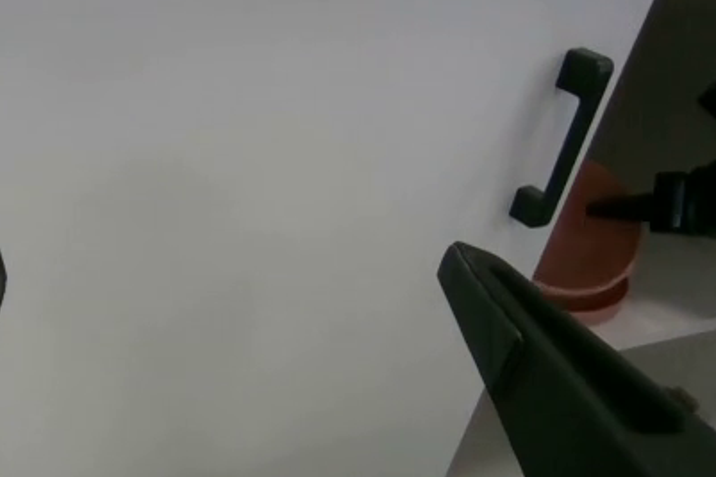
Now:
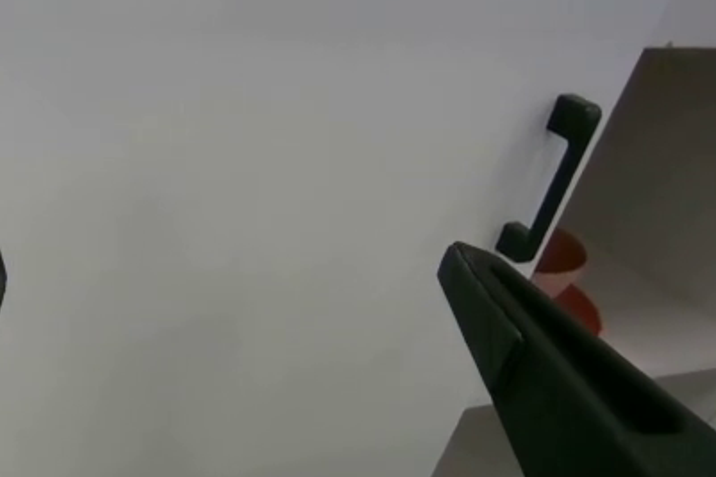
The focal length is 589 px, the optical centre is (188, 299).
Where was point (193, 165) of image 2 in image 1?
[191, 149]
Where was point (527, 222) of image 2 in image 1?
[541, 185]
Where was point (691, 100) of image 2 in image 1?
[711, 47]
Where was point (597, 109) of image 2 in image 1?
[608, 62]
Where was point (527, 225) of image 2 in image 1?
[541, 189]
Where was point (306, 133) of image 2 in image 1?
[304, 108]
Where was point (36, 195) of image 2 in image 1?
[33, 191]
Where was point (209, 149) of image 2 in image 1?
[206, 131]
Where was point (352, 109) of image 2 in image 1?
[351, 80]
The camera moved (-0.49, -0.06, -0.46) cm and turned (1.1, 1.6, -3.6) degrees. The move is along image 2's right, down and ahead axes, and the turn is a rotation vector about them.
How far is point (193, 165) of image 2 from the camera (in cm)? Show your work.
In image 1: (191, 149)
Lens distortion: small
Without the rotation = (191, 149) rotated by (-1.1, -1.6, 3.6) degrees = (184, 161)
Disparity in x = 184 - 193 = -9 px, too small to triangulate
Depth by eye: about 27.8 cm
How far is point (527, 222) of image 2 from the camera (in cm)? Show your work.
In image 1: (541, 185)
Lens distortion: small
Without the rotation = (541, 185) rotated by (-1.1, -1.6, 3.6) degrees = (524, 220)
Disparity in x = 524 - 527 = -3 px, too small to triangulate
Depth by eye: about 35.9 cm
